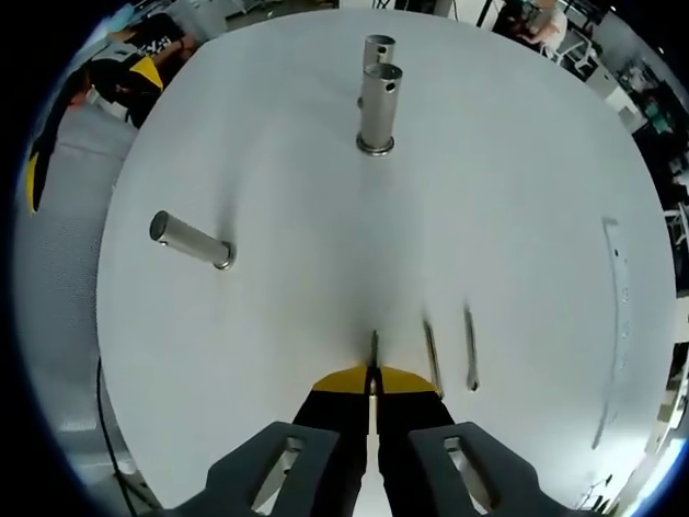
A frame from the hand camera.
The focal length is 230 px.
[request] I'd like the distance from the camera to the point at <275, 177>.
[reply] 0.15 m.
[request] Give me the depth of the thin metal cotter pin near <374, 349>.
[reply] 0.12 m.
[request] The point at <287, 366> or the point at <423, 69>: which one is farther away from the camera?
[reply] The point at <423, 69>.
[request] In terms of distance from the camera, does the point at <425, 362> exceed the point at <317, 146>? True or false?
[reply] False.
